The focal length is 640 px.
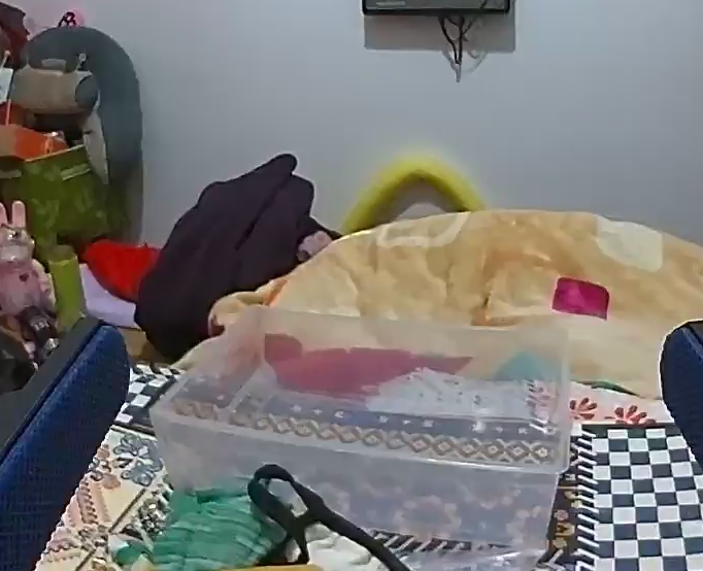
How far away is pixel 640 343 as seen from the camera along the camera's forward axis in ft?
2.583

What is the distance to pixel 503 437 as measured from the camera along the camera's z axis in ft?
1.530

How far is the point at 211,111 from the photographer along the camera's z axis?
73.92 inches

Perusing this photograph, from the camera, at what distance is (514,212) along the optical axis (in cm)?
103.4

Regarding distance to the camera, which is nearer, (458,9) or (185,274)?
(185,274)

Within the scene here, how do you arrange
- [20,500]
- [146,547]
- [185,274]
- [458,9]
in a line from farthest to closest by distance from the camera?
[458,9] > [185,274] > [146,547] > [20,500]

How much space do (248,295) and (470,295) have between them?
343mm

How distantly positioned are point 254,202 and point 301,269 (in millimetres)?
193

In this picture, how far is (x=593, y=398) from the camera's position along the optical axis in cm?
56.9

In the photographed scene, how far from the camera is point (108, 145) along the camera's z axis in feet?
5.911

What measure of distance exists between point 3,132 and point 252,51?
0.772 metres

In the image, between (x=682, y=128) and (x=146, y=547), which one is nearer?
(x=146, y=547)

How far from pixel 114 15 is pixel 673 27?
170.6 centimetres

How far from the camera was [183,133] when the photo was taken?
1.929 meters

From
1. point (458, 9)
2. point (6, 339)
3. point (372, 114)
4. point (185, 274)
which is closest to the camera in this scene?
point (6, 339)

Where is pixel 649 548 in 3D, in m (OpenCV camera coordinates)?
(0.178, 0.174, 0.344)

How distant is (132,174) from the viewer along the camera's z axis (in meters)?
2.000

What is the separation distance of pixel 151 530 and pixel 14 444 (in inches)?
13.80

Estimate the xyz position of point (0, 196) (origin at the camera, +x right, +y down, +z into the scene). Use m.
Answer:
(-1.016, -0.210, 1.634)

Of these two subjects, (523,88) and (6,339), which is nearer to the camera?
(6,339)

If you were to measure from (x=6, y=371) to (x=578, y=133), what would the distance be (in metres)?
1.473

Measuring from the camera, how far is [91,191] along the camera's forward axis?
182.4 cm

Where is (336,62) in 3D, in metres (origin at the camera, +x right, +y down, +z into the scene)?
(-0.046, -0.625, 1.720)
